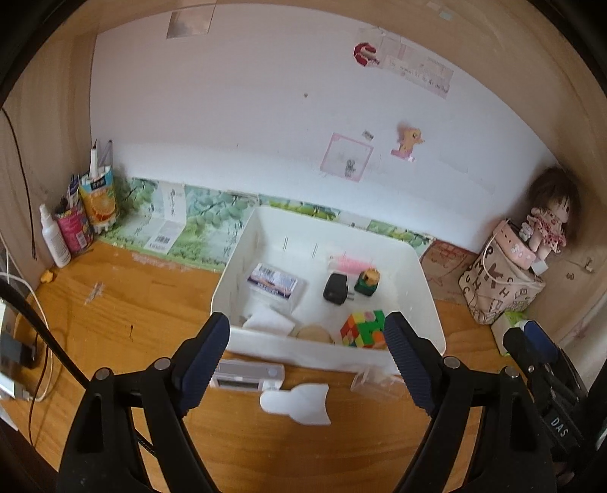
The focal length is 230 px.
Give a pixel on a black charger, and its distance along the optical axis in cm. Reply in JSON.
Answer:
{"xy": [336, 292], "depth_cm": 38.2}

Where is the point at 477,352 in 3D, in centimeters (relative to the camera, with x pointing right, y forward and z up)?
(37.1, 36.5, -21.3)

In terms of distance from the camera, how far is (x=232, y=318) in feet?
1.056

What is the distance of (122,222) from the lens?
0.411 meters

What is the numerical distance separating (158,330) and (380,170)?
17.23 inches

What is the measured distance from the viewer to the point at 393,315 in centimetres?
10.4

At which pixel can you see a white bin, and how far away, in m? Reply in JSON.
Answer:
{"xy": [425, 288], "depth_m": 0.351}

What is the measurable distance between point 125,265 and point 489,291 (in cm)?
75.6

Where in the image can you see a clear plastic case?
(374, 383)

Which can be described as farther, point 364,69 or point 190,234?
point 190,234

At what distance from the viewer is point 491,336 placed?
1.328 ft

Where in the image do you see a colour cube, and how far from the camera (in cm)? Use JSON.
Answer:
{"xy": [362, 328], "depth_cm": 30.1}

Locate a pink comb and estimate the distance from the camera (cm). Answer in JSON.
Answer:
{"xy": [349, 264], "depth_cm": 44.4}

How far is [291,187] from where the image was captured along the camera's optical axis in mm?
400

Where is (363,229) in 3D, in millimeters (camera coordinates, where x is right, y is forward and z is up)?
(116, 445, 47)

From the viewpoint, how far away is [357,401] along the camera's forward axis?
0.889 feet

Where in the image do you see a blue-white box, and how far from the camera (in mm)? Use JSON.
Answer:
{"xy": [275, 284], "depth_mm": 350}

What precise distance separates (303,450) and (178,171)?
0.489 m

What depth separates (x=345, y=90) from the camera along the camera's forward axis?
0.287m

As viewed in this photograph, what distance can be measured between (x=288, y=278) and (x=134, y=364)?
271 millimetres

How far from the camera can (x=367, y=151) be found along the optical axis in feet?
1.150

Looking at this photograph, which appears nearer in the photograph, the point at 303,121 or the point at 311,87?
the point at 311,87

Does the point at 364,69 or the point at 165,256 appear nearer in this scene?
the point at 364,69
